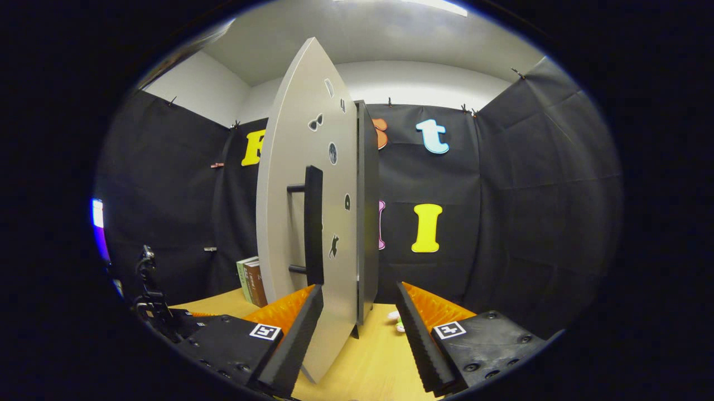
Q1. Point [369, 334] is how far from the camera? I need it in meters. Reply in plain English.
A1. Roughly 0.406m.

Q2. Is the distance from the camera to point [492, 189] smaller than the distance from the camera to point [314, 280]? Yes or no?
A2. No

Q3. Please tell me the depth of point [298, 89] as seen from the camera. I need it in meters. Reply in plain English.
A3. It's about 0.153m away.

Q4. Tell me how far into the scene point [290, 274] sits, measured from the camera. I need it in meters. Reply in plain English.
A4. 0.145m.

